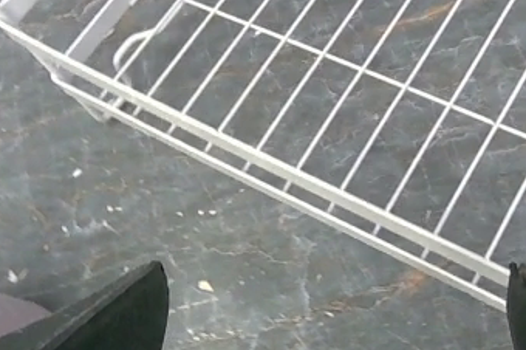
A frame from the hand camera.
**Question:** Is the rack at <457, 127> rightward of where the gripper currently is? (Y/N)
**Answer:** Y.

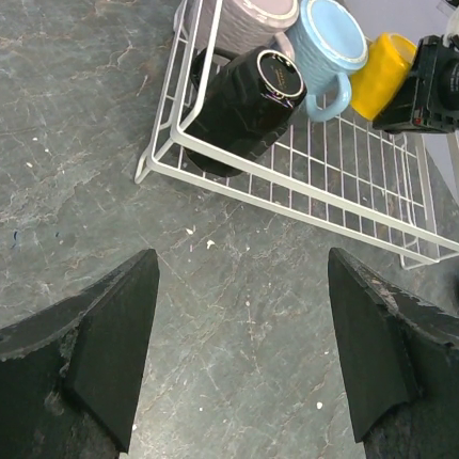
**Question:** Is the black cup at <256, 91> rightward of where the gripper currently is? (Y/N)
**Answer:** Y.

